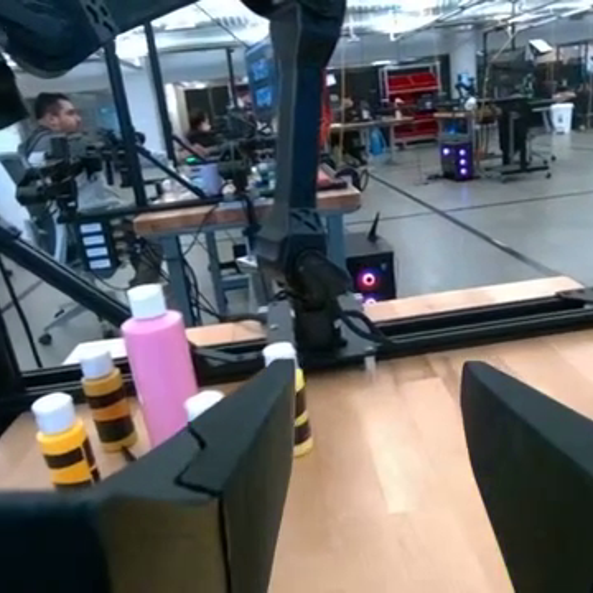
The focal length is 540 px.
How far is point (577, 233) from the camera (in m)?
3.932
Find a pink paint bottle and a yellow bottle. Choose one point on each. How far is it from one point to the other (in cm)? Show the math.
Pink paint bottle: at (155, 328), depth ≈ 43.0 cm
Yellow bottle: at (63, 442), depth ≈ 40.5 cm
Difference in the image plane ≈ 10.5 cm
Depth difference = 43.0 - 40.5 = 2.5 cm
Total distance = √(difference in the image plane² + depth difference²) = √(10.5² + 2.5²) = 10.8 cm
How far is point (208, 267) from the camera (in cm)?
309.5
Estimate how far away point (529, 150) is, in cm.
589.0
